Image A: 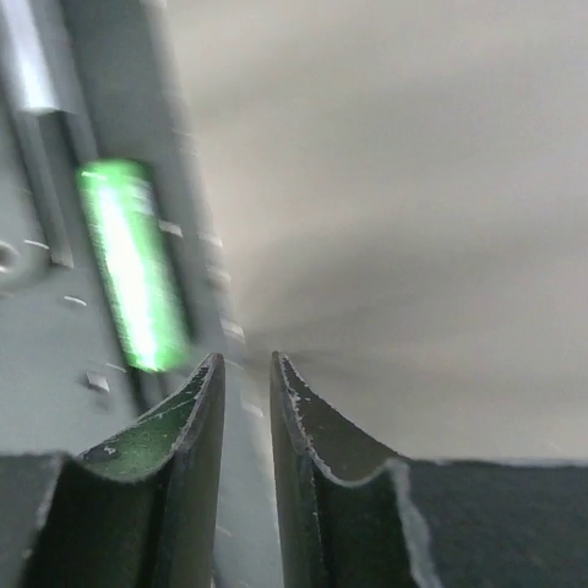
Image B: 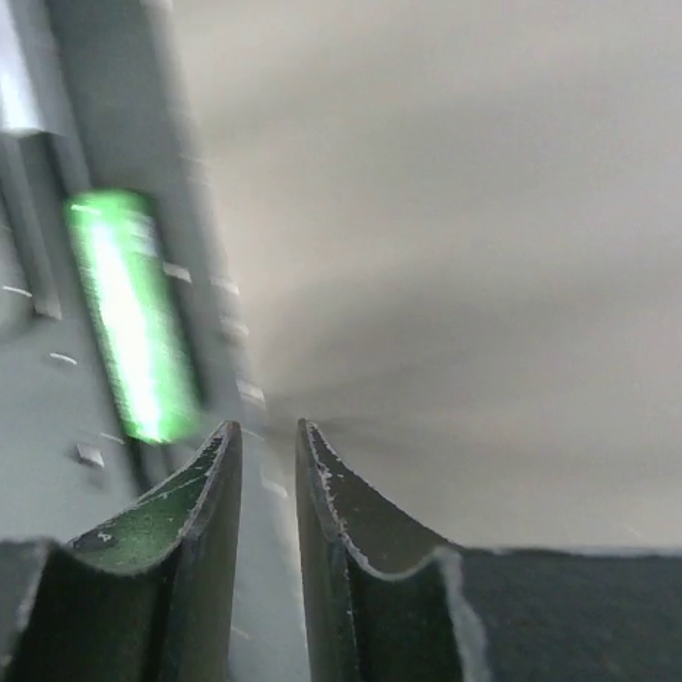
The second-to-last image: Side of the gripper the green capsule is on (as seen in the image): left
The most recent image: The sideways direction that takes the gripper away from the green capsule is right.
